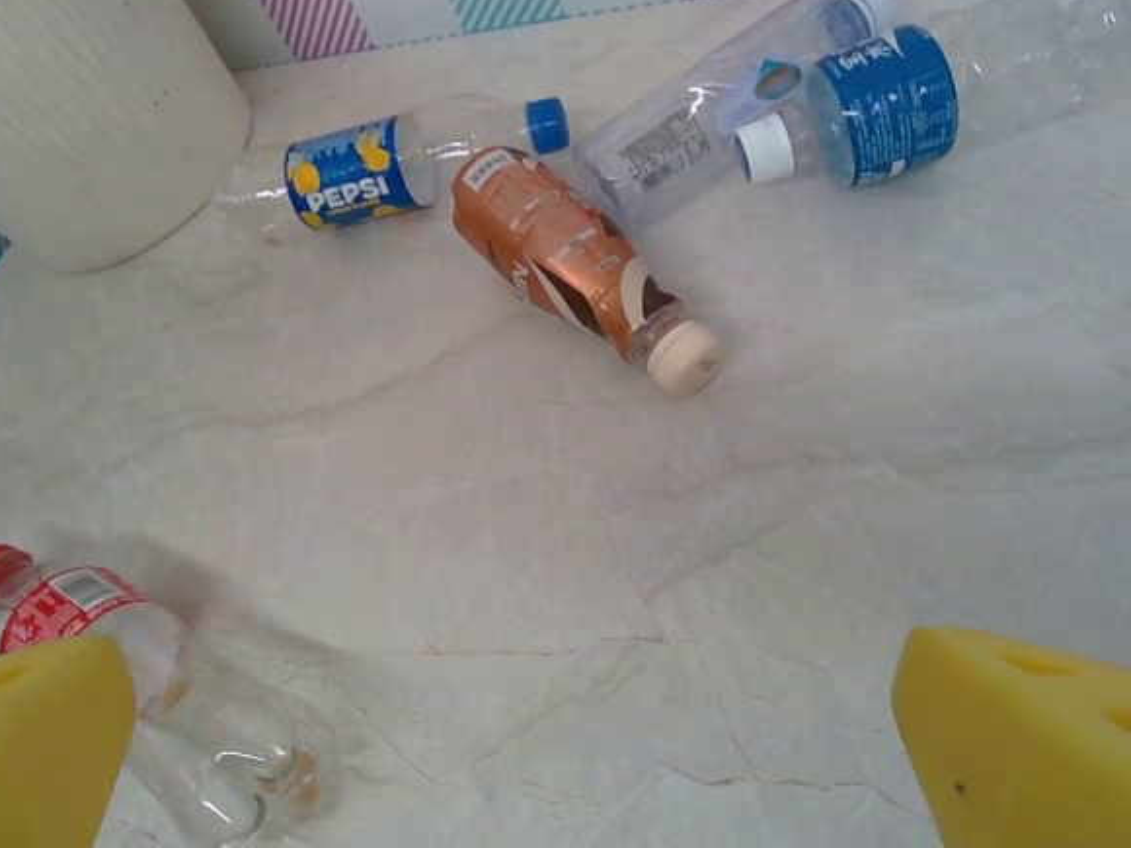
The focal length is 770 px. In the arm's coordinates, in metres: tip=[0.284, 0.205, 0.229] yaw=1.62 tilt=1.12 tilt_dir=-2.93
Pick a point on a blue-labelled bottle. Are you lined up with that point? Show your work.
Blue-labelled bottle: pixel (383, 166)
Where the gripper would land if it went straight down: (720, 843)
Gap right in the image ~ -0.128 m
Gap up in the image ~ 0.344 m
Image right, in the arm's axes = (cos(yaw), sin(yaw)) = (cos(1.62), sin(1.62)) = (-0.049, 0.999)
Image up, in the arm's axes = (-sin(yaw), cos(yaw)) = (-0.999, -0.049)
Move = gap right * image right + gap up * image up = -0.128 * (-0.049, 0.999) + 0.344 * (-0.999, -0.049) = (-0.337, -0.145) m
Goal = tip + move = (0.284, 0.205) + (-0.337, -0.145) = (-0.053, 0.060) m
Length of the move = sqrt((-0.337)**2 + (-0.145)**2) = 0.367 m
Lined up (within 0.02 m)? 0.367 >= 0.02, so no
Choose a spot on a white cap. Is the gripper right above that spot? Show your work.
White cap: pixel (687, 355)
Where the gripper would land if it went straight down: (720, 843)
Gap right in the image ~ 0.020 m (measured in the arm's xy plane; from this camera angle, the point appears left of the landing spot)
Gap up in the image ~ 0.179 m
Image right, in the arm's axes = (cos(yaw), sin(yaw)) = (cos(1.62), sin(1.62)) = (-0.049, 0.999)
Image up, in the arm's axes = (-sin(yaw), cos(yaw)) = (-0.999, -0.049)
Move = gap right * image right + gap up * image up = 0.020 * (-0.049, 0.999) + 0.179 * (-0.999, -0.049) = (-0.180, 0.011) m
Goal = tip + move = (0.284, 0.205) + (-0.180, 0.011) = (0.104, 0.216) m
Length of the move = sqrt((-0.180)**2 + 0.011**2) = 0.180 m
Lined up (within 0.02 m)? 0.180 >= 0.02, so no
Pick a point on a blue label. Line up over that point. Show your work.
Blue label: pixel (894, 86)
Where the gripper would land if it went straight down: (720, 843)
Gap right in the image ~ 0.131 m
Gap up in the image ~ 0.274 m
Image right, in the arm's axes = (cos(yaw), sin(yaw)) = (cos(1.62), sin(1.62)) = (-0.049, 0.999)
Image up, in the arm's axes = (-sin(yaw), cos(yaw)) = (-0.999, -0.049)
Move = gap right * image right + gap up * image up = 0.131 * (-0.049, 0.999) + 0.274 * (-0.999, -0.049) = (-0.280, 0.117) m
Goal = tip + move = (0.284, 0.205) + (-0.280, 0.117) = (0.004, 0.322) m
Length of the move = sqrt((-0.280)**2 + 0.117**2) = 0.303 m
Lined up to begin with (within 0.02 m)? 0.303 >= 0.02, so no
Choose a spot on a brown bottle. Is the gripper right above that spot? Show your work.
Brown bottle: pixel (552, 244)
Where the gripper would land if it went straight down: (720, 843)
Gap right in the image ~ -0.029 m
Gap up in the image ~ 0.240 m
Image right, in the arm's axes = (cos(yaw), sin(yaw)) = (cos(1.62), sin(1.62)) = (-0.049, 0.999)
Image up, in the arm's axes = (-sin(yaw), cos(yaw)) = (-0.999, -0.049)
Move = gap right * image right + gap up * image up = -0.029 * (-0.049, 0.999) + 0.240 * (-0.999, -0.049) = (-0.238, -0.041) m
Goal = tip + move = (0.284, 0.205) + (-0.238, -0.041) = (0.046, 0.164) m
Length of the move = sqrt((-0.238)**2 + (-0.041)**2) = 0.242 m
Lined up (within 0.02 m)? 0.242 >= 0.02, so no
